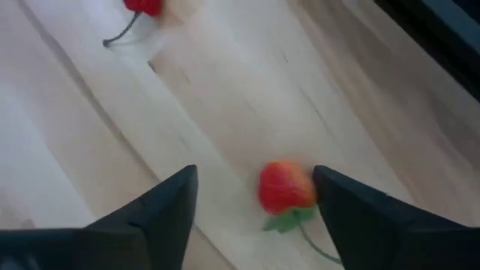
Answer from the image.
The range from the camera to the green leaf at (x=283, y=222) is 12 cm.
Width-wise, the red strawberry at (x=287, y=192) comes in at 2 cm.
